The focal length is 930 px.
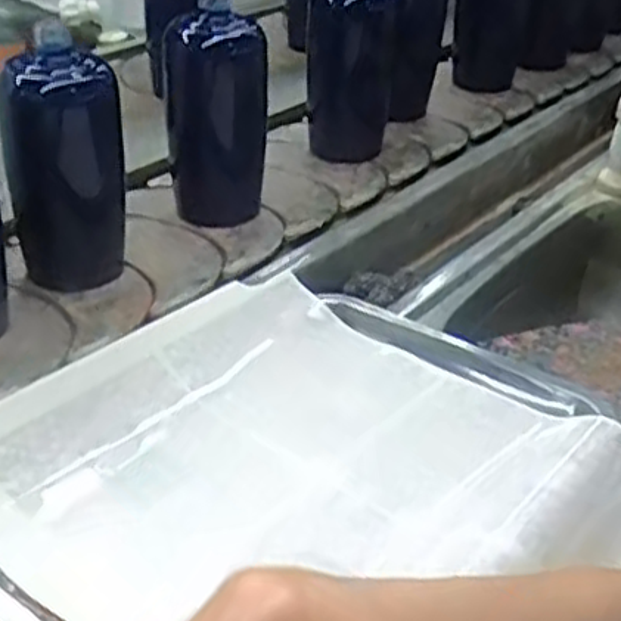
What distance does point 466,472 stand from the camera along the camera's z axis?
1.802ft

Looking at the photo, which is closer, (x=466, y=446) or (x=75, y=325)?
(x=466, y=446)

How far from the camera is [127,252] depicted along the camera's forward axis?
747 millimetres

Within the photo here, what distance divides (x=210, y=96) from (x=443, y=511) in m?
0.415

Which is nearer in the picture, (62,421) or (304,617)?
(304,617)

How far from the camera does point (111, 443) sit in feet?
1.862

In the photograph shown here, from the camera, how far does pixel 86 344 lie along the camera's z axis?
0.644 meters

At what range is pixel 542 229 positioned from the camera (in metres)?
0.892

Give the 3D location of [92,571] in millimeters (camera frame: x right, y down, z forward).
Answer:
(-114, 136, 485)

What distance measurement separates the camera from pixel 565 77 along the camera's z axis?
3.920 ft

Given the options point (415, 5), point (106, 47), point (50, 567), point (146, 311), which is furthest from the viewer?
point (106, 47)

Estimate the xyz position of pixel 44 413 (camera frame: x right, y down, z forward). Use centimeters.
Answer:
(-15.9, 6.2, 55.8)

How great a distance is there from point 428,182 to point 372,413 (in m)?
0.334

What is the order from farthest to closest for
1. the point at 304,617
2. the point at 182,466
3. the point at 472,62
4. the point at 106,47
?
the point at 106,47, the point at 472,62, the point at 182,466, the point at 304,617

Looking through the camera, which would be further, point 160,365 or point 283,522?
point 160,365

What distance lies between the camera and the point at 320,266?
764 millimetres

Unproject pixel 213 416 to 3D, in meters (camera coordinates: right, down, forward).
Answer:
(-0.062, 0.068, 0.598)

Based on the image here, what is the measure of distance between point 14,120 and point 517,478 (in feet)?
1.383

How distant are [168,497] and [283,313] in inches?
7.39

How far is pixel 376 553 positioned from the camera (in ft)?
1.647

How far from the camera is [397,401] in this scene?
0.619 meters

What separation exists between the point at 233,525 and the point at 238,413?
98 millimetres

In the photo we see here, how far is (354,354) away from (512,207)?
368 millimetres
